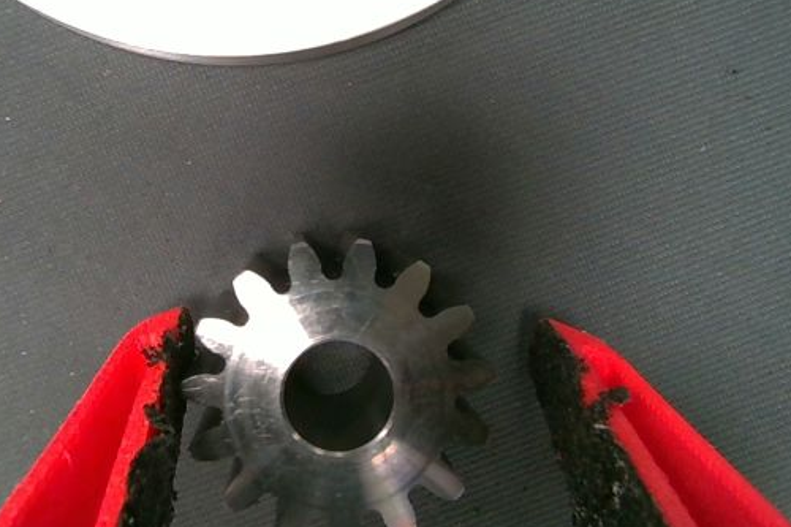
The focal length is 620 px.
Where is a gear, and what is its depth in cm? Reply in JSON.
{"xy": [339, 390], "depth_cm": 9.8}
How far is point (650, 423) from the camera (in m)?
0.075
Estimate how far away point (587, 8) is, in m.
0.110
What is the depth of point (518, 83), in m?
0.109
